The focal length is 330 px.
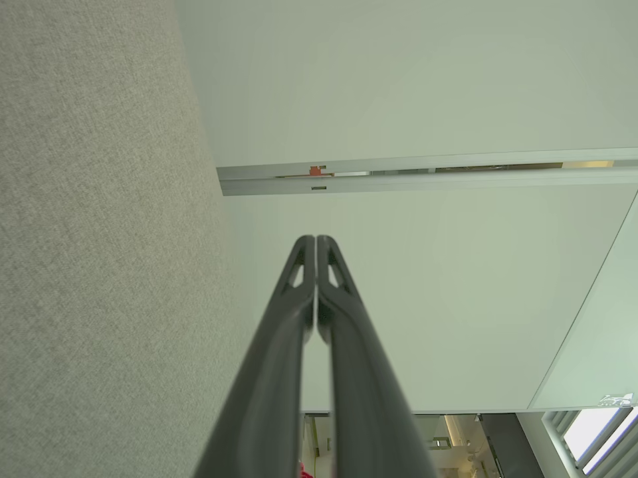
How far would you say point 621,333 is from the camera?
1009 millimetres

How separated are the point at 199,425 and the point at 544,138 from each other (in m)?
0.773

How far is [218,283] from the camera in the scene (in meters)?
0.391

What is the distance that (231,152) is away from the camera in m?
0.706

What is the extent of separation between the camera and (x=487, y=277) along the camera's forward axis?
89.0cm

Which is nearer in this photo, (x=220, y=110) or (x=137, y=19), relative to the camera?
(x=137, y=19)

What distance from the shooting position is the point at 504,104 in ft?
2.039

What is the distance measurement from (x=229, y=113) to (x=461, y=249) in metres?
0.648

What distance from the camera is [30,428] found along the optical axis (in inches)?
5.82

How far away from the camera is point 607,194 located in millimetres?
744

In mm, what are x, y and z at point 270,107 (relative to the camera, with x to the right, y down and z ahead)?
(-98, -271, 651)

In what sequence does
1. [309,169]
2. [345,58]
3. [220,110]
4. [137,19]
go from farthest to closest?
[309,169], [220,110], [345,58], [137,19]

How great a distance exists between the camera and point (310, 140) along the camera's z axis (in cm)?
68.9

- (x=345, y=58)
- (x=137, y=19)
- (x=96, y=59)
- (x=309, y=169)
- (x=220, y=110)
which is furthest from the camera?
(x=309, y=169)

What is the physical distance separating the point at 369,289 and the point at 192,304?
0.663 m

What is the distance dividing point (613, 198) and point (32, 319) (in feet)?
3.384

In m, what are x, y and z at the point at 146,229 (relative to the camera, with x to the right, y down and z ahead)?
(-0.133, -0.008, 0.243)

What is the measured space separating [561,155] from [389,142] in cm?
35.8

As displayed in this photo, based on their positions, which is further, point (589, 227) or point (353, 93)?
point (589, 227)

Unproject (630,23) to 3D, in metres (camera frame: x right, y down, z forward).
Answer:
(0.537, -0.371, 0.527)

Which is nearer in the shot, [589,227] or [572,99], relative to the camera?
[572,99]

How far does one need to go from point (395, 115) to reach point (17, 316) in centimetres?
65.5

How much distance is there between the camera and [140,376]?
232 millimetres
